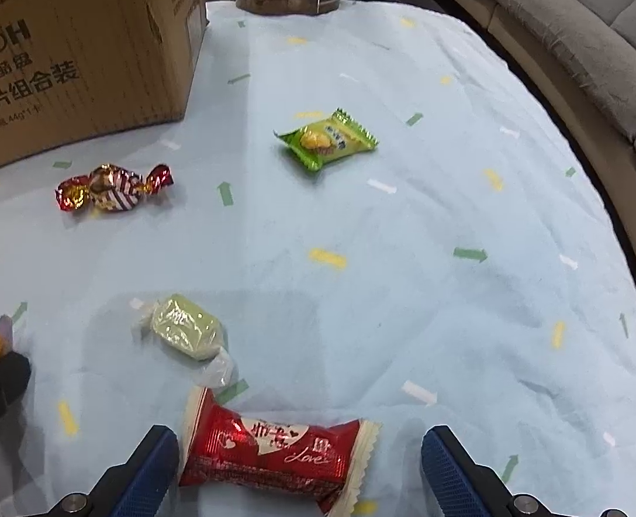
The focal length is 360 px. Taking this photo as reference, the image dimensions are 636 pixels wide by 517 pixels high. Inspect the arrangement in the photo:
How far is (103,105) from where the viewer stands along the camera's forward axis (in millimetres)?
158

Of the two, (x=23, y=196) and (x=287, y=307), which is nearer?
(x=287, y=307)

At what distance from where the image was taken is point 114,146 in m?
0.17

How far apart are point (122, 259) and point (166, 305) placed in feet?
0.12

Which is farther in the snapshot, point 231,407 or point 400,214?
point 400,214

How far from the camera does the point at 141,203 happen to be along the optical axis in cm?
15.4

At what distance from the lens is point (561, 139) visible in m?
0.22

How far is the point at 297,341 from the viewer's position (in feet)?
0.42

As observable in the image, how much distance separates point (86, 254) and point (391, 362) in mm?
138

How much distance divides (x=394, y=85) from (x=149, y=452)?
9.29 inches

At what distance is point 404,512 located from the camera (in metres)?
0.10

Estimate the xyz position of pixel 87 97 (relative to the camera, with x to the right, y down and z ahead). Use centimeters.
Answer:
(-11.7, -9.2, 14.9)

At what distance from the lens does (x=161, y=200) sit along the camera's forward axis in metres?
0.15

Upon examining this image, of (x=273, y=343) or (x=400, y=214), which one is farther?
(x=400, y=214)

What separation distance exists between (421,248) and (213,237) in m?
0.09

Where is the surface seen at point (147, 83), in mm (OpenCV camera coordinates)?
(-83, -93, 154)

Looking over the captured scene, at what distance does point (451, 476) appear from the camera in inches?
3.26
